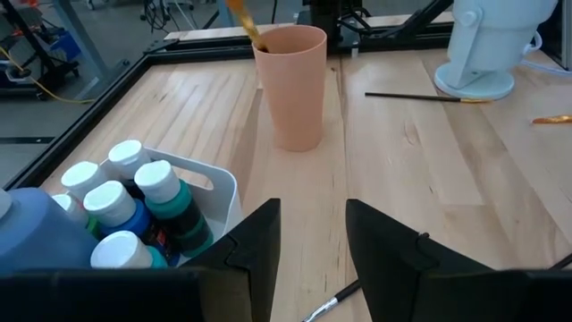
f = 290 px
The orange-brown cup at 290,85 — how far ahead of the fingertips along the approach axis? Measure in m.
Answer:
0.203m
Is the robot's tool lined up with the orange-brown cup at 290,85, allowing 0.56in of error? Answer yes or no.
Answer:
No
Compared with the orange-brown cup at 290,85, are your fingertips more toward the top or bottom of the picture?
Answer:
Bottom
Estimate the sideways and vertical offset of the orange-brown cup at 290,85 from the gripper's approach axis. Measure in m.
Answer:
Left: 0.008m; up: 0.030m
